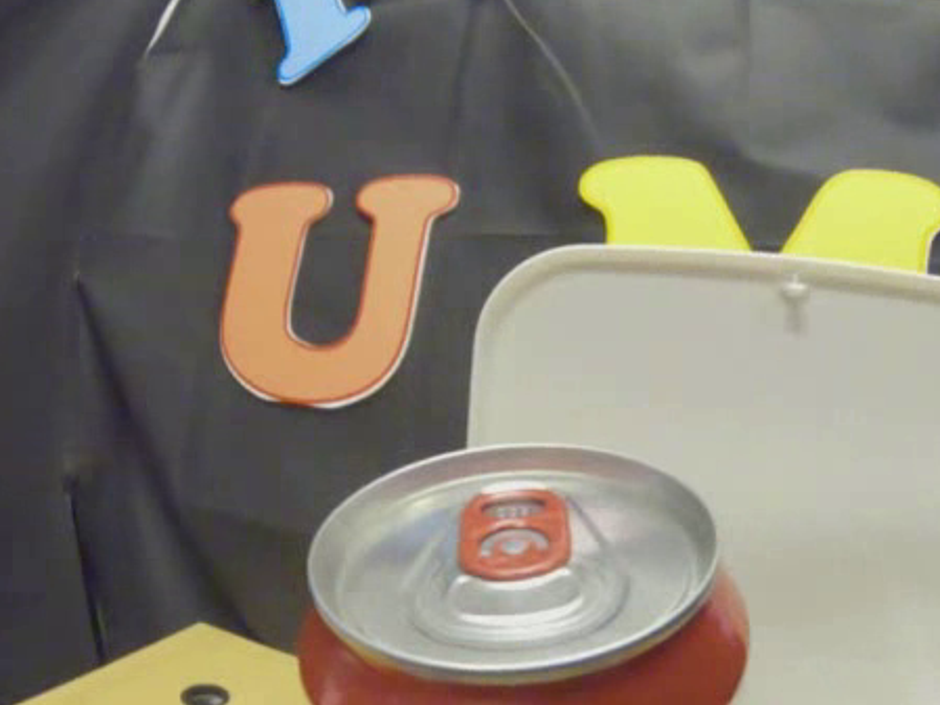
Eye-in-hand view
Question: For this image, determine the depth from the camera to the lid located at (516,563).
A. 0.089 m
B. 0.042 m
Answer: A

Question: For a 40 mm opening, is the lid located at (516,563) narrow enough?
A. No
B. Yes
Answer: A

